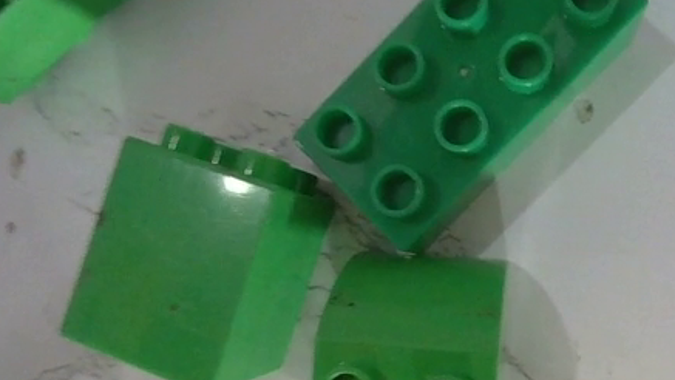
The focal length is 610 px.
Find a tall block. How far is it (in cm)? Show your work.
Position in the image: (196, 261)
Opposite edges: (160, 376), (238, 150)
Span in pixels = sqrt((238 - 160)^2 + (376 - 150)^2) = 239 px
Physical span ≈ 4.3 cm
Distance = focal length * physical span / span in pixels = 610 * 4.3 / 239 = 11.0 cm
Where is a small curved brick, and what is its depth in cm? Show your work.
Position in the image: (411, 346)
Opposite edges: (316, 341), (497, 354)
Span in pixels = sqrt((497 - 316)^2 + (354 - 341)^2) = 181 px
Physical span ≈ 3.1 cm
Distance = focal length * physical span / span in pixels = 610 * 3.1 / 181 = 10.4 cm
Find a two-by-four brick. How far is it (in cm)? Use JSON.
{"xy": [474, 68], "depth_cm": 10.9}
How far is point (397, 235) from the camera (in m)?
0.11
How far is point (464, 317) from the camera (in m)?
0.10
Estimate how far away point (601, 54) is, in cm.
10.9
